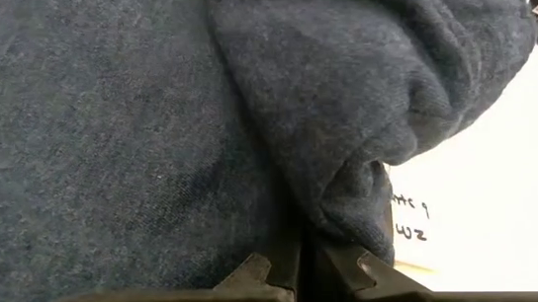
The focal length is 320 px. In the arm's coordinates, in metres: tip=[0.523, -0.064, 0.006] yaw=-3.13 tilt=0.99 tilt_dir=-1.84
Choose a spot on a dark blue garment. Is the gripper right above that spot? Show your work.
Dark blue garment: at (339, 223)
Spot straight below the gripper: (300, 227)
Error right in the picture ≈ -0.003 m
Error up in the picture ≈ -0.010 m
Picture right, in the arm's axes = (cos(yaw), sin(yaw)) = (cos(-3.13), sin(-3.13)) = (-1.000, -0.012)
Picture up, in the arm's axes = (-sin(yaw), cos(yaw)) = (0.012, -1.000)
Move = error right · picture right + error up · picture up = -0.003 · (-1.000, -0.012) + (-0.010) · (0.012, -1.000) = (0.003, 0.010) m
Target = tip + move = (0.523, -0.064) + (0.003, 0.010) = (0.526, -0.054) m
Length of the move = √(0.003² + 0.010²) = 0.010 m
Lined up (within 0.02 m)? 0.010 < 0.02, so yes
